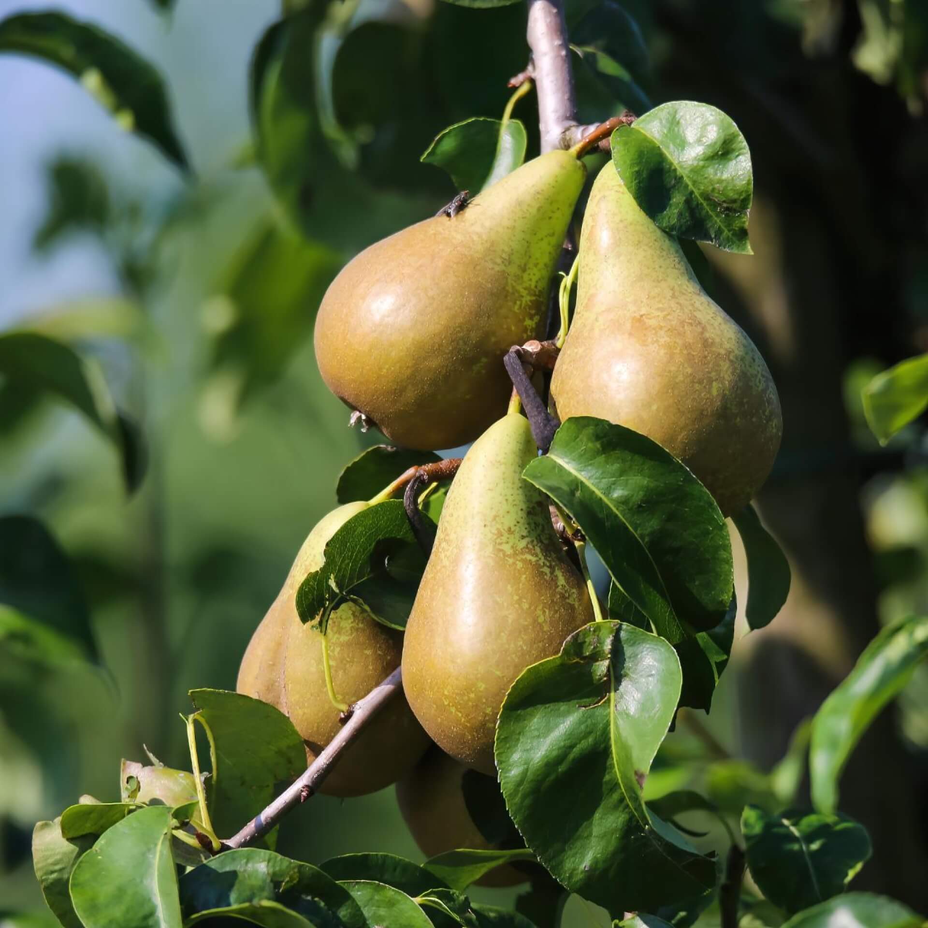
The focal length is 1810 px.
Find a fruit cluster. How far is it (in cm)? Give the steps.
Location: (499, 519)
Edges: (355, 791), (622, 185)
Span in pixels = sqrt((622 - 355)^2 + (791 - 185)^2) = 662 px
True span: about 22.8 cm
Distance = focal length * true span / span in pixels = 1810 * 22.8 / 662 = 62.3 cm
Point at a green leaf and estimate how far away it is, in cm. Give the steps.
Location: (599, 768)
Edges: (576, 632), (618, 907)
Span in pixels = sqrt((618 - 576)^2 + (907 - 632)^2) = 278 px
True span: about 8.7 cm
Distance = focal length * true span / span in pixels = 1810 * 8.7 / 278 = 56.6 cm
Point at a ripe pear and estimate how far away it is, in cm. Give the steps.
Location: (489, 596)
Edges: (456, 757), (522, 417)
Span in pixels = sqrt((522 - 456)^2 + (757 - 417)^2) = 346 px
True span: about 11.2 cm
Distance = focal length * true span / span in pixels = 1810 * 11.2 / 346 = 58.6 cm
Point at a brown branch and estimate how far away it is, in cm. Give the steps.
Location: (319, 764)
Edges: (226, 849), (401, 676)
Span in pixels = sqrt((401 - 226)^2 + (849 - 676)^2) = 246 px
True span: about 8.4 cm
Distance = focal length * true span / span in pixels = 1810 * 8.4 / 246 = 61.8 cm
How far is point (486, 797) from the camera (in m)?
0.661
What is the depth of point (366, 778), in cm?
65.0
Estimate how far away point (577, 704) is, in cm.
56.7
